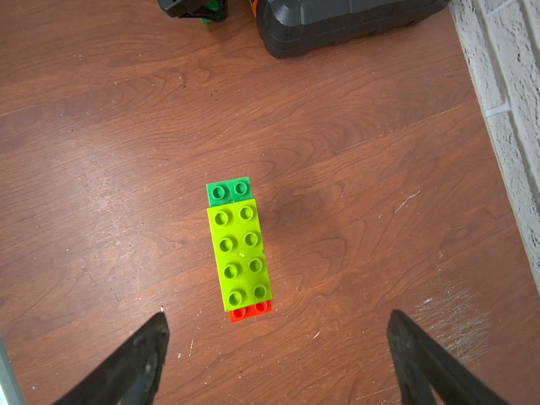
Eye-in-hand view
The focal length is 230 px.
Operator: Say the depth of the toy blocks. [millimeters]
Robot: It's 151mm away.
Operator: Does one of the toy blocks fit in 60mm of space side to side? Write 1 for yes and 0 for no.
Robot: 1
